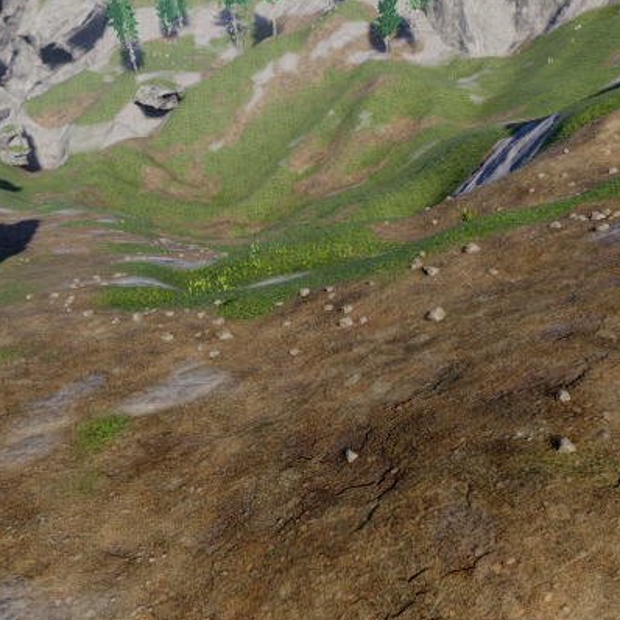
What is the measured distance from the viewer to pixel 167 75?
80431 millimetres

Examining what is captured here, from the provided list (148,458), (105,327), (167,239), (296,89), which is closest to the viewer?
(148,458)

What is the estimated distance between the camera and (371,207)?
4237 centimetres

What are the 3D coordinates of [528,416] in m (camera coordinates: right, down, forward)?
(2.33, 1.16, 5.22)

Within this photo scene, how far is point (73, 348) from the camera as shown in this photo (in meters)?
11.9

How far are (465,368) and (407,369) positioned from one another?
0.95 m

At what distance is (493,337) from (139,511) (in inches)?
224

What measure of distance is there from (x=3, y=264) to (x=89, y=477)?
2425 cm

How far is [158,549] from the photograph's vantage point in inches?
233

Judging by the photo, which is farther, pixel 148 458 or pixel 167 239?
pixel 167 239

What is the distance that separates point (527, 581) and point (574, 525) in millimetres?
612

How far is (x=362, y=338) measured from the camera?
30.5ft

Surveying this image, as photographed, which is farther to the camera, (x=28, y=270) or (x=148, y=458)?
(x=28, y=270)

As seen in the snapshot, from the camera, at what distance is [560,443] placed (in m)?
4.58

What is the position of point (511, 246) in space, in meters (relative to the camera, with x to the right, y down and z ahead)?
(4.32, -1.29, 10.92)

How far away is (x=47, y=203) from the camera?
48.5m

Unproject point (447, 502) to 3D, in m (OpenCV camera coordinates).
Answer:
(1.30, 1.83, 4.52)

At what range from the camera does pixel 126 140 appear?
68747mm

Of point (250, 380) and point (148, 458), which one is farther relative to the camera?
point (250, 380)

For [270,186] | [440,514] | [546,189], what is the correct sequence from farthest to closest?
[270,186]
[546,189]
[440,514]

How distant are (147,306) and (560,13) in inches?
3018

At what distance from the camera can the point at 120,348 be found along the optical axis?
11662mm

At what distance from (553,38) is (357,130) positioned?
29.3 m
